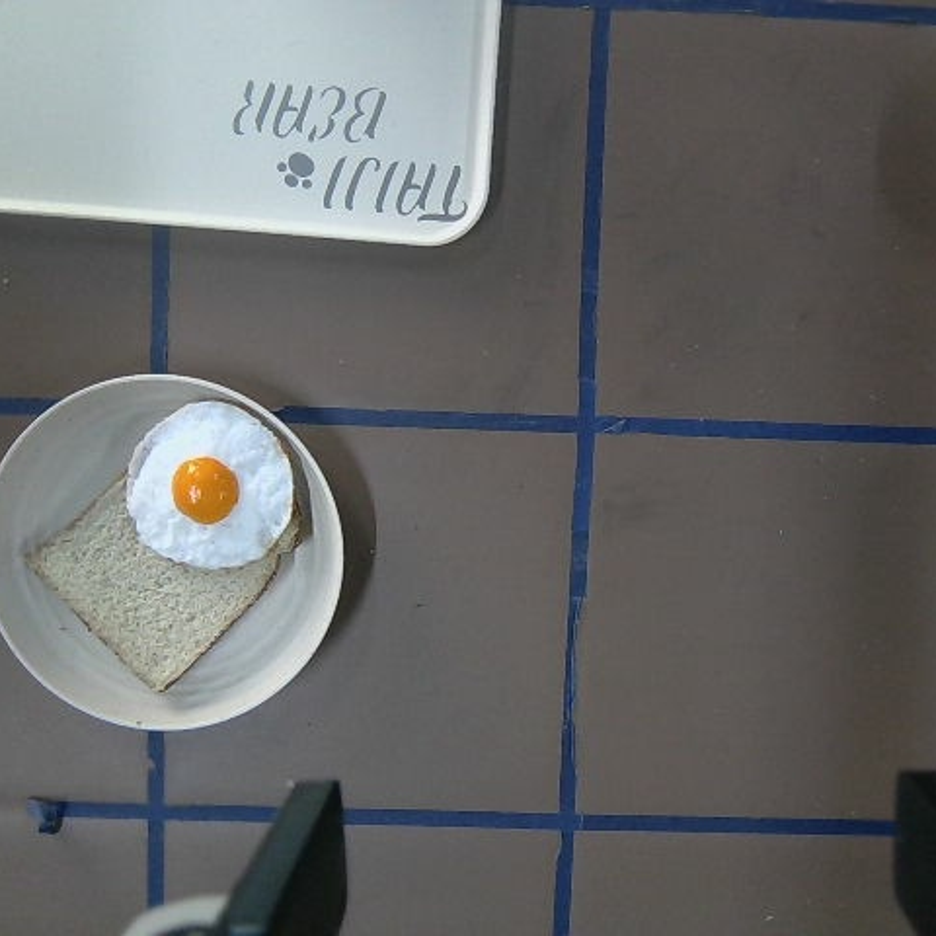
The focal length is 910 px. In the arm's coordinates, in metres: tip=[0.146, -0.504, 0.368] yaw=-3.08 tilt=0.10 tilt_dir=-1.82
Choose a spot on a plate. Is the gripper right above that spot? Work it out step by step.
Plate: at (71, 453)
Where the gripper would land: (551, 555)
Gap right in the image ≈ -0.267 m
Gap up in the image ≈ 0.067 m
Image right, in the arm's axes = (cos(yaw), sin(yaw)) = (cos(-3.08), sin(-3.08)) = (-0.998, -0.062)
Image up, in the arm's axes = (-sin(yaw), cos(yaw)) = (0.062, -0.998)
Move = gap right * image right + gap up * image up = -0.267 * (-0.998, -0.062) + 0.067 * (0.062, -0.998) = (0.271, -0.050) m
Goal = tip + move = (0.146, -0.504) + (0.271, -0.050) = (0.417, -0.554) m
Distance to move = sqrt(0.271^2 + (-0.050)^2) = 0.276 m
Lined up (within 0.02 m)? 0.276 >= 0.02, so no
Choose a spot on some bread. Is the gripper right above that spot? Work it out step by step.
Bread: at (158, 613)
Where the gripper would land: (551, 555)
Gap right in the image ≈ -0.222 m
Gap up in the image ≈ -0.024 m
Image right, in the arm's axes = (cos(yaw), sin(yaw)) = (cos(-3.08), sin(-3.08)) = (-0.998, -0.062)
Image up, in the arm's axes = (-sin(yaw), cos(yaw)) = (0.062, -0.998)
Move = gap right * image right + gap up * image up = -0.222 * (-0.998, -0.062) + (-0.024) * (0.062, -0.998) = (0.220, 0.038) m
Goal = tip + move = (0.146, -0.504) + (0.220, 0.038) = (0.366, -0.466) m
Distance to move = sqrt(0.220^2 + 0.038^2) = 0.223 m
Lined up (within 0.02 m)? 0.223 >= 0.02, so no
